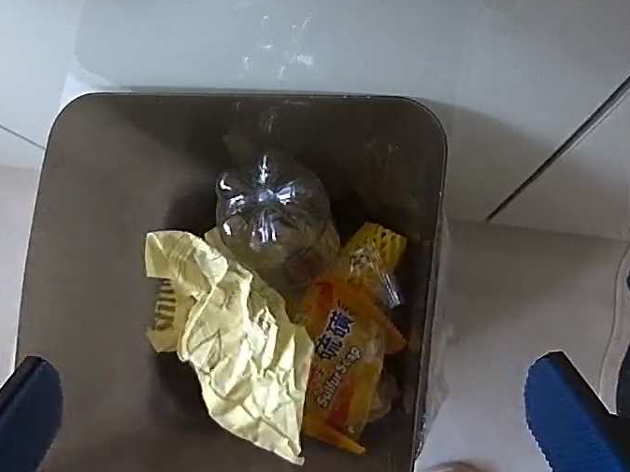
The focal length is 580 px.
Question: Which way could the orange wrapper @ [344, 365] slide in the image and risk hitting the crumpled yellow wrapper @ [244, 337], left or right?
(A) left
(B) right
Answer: (A) left

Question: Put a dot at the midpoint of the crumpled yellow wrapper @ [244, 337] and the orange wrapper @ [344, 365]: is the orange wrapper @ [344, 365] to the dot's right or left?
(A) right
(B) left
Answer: (A) right

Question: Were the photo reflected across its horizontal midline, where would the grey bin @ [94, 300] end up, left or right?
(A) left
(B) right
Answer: (A) left

